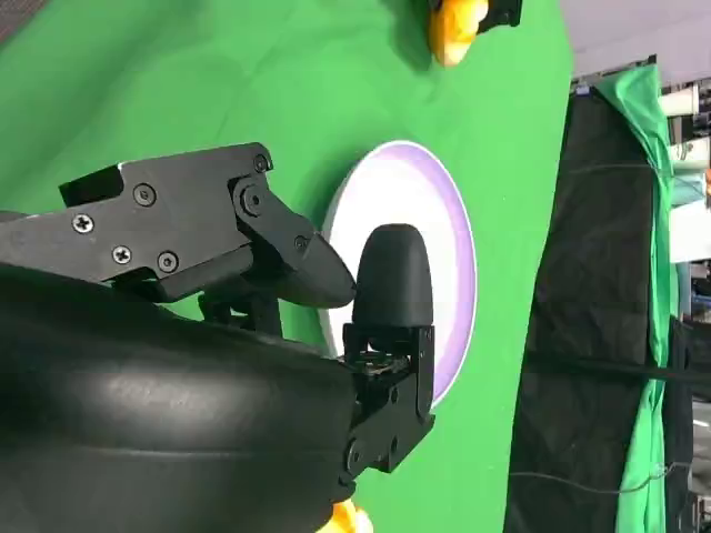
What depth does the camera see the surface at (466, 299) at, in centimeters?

Roughly 38.3 cm

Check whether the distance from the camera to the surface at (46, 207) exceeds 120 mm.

Yes

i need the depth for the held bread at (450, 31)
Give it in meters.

Roughly 0.339 m

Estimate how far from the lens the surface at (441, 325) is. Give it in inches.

Roughly 14.8 in

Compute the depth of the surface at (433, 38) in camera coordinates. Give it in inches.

Roughly 14.0 in

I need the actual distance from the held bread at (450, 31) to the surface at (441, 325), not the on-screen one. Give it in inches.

Roughly 9.4 in

